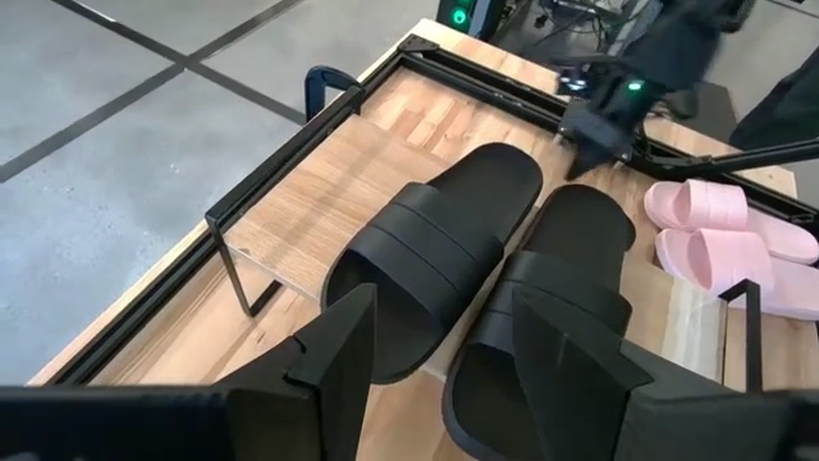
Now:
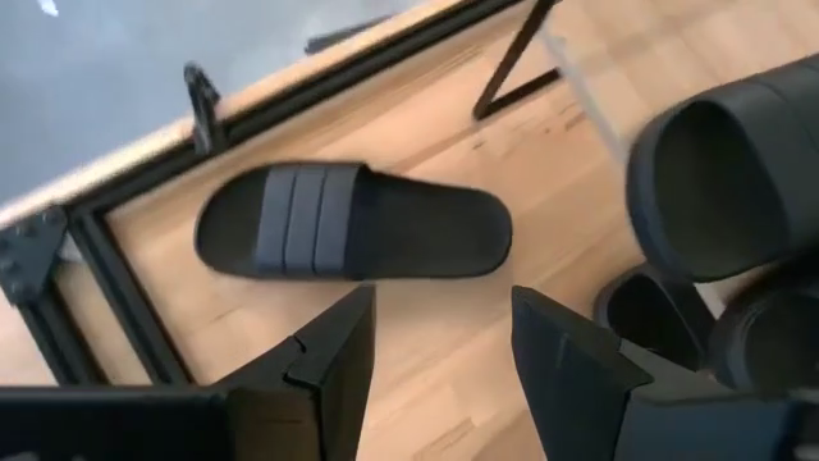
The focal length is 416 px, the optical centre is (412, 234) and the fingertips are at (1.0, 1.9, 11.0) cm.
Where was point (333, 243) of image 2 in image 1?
out of view
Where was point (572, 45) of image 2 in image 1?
[255, 251]
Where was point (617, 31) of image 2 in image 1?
[285, 225]
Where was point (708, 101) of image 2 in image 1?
[352, 250]
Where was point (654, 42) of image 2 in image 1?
[315, 218]
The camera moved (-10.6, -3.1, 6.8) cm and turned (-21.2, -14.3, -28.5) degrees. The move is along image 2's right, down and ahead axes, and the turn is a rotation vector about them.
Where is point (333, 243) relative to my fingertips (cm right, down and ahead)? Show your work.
Match in image 1: out of view, so can't triangulate
Estimated depth: about 30.3 cm
Right of the camera = (x - centre x) * depth / focal length = (333 - 412) * 30.3 / 416 = -5.8 cm
Down from the camera = (y - centre y) * depth / focal length = (243 - 234) * 30.3 / 416 = 0.7 cm
From the fingertips = (right, down, depth) - fingertips = (-5.8, 0.7, 30.3) - (1.0, 1.9, 11.0) = (-6.8, -1.2, 19.3) cm
Would the fingertips close on that exact spot? no
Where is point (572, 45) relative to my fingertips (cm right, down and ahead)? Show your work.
Match in image 1: (255, 251)
Lens distortion: small
Without the rotation = (255, 251) rotated by (21.2, 14.3, 28.5) degrees = (404, 46)
Disparity in x = 404 - 572 = -168 px
Pixels from centre = 404 - 412 = -8 px
Depth = (focal length * move right - pixels from centre * move ahead) / disparity = (416 * (-10.6) - (-8) * 6.8) / (-168) = (-4409.6 - (-54.4)) / (-168) = -4355.2 / (-168) = 25.9 cm
Right of the camera = (x - centre x) * depth / focal length = (572 - 412) * 25.9 / 416 = 10.0 cm
Down from the camera = (y - centre y) * depth / focal length = (45 - 234) * 25.9 / 416 = -11.8 cm
From the fingertips = (right, down, depth) - fingertips = (10.0, -11.8, 25.9) - (1.0, 1.9, 11.0) = (9.0, -13.7, 14.9) cm
Would the fingertips close on that exact spot? no
